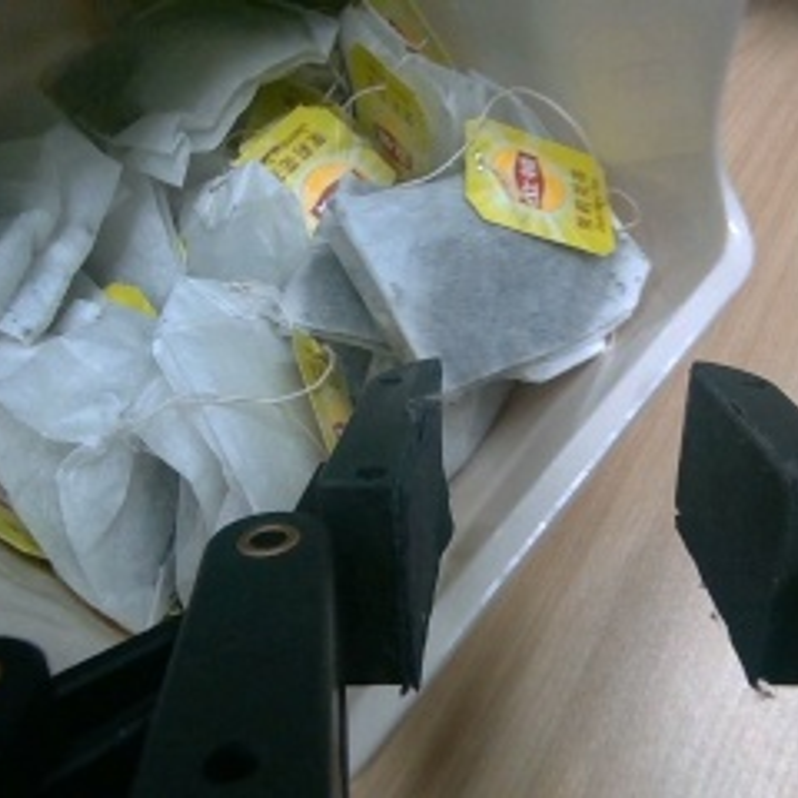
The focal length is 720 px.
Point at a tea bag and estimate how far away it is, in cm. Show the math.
Position in the image: (487, 297)
Endpoints: (330, 241), (599, 338)
Size in the image = √((599 − 330)² + (338 − 241)²) = 286 px
Physical size ≈ 5.2 cm
Distance from the camera = focal length × physical size ÷ size in the image = 720 × 5.2 ÷ 286 = 13.1 cm
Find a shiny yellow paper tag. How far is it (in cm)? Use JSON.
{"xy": [536, 181], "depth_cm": 14.8}
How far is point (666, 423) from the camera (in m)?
0.190
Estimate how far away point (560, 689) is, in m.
0.159
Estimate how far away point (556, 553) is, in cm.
17.4
